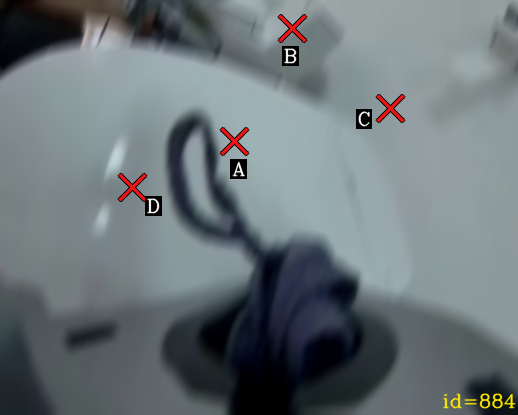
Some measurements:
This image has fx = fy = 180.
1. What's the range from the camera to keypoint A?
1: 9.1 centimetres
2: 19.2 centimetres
2: 19.2 centimetres
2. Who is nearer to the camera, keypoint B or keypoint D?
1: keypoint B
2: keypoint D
2: keypoint D
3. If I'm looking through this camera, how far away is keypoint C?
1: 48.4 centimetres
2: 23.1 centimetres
1: 48.4 centimetres
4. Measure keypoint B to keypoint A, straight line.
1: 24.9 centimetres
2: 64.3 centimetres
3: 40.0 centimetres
2: 64.3 centimetres
